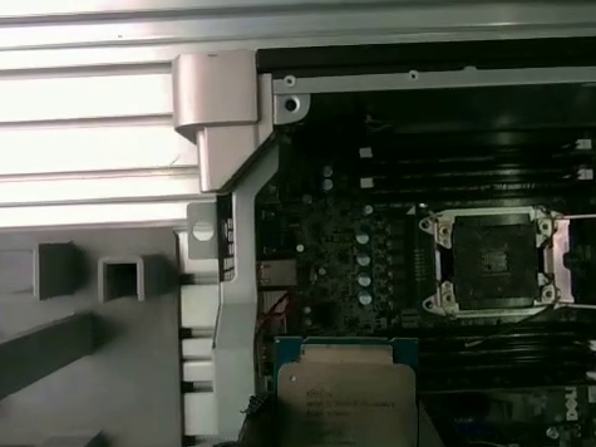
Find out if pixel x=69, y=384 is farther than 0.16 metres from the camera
yes
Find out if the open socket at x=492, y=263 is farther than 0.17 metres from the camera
yes
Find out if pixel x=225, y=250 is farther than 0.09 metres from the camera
yes
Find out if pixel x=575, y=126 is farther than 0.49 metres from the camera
no
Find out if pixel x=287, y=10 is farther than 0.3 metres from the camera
yes
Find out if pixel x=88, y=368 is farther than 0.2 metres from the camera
yes
